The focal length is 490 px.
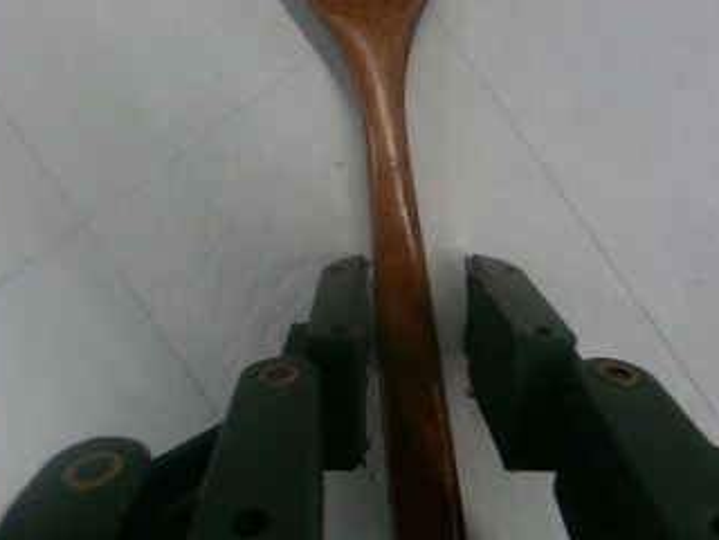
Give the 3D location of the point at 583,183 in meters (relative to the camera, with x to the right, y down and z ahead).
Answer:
(0.050, -0.019, 0.108)

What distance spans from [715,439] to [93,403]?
146 mm

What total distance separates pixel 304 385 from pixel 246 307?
0.054 m

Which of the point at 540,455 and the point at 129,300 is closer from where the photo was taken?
the point at 540,455

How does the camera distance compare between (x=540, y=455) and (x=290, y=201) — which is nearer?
(x=540, y=455)

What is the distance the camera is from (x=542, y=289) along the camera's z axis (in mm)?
110

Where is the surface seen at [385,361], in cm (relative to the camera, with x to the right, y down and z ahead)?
(0.5, 1.7, 9.1)

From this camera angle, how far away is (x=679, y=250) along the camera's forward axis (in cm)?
10.7

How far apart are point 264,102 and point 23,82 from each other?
56 millimetres

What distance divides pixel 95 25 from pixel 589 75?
11.2cm

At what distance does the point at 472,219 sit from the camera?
10.9 cm

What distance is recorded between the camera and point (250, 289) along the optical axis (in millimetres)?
114

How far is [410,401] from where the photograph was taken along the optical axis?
90 millimetres

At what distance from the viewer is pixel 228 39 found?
110 millimetres

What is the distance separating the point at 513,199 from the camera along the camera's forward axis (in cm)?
10.9

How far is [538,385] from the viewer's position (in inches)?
2.73

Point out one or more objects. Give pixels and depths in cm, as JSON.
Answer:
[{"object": "handle", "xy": [396, 226], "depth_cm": 9.0}]
